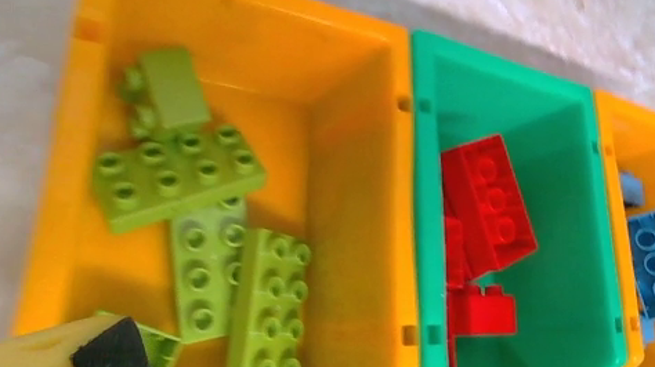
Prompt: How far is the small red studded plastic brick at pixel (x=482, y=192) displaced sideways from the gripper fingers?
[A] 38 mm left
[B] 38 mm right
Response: B

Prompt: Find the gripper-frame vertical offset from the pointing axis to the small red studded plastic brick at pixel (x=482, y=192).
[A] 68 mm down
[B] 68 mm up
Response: A

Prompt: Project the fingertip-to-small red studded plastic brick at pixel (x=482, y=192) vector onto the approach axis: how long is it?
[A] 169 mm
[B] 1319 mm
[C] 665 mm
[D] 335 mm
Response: A

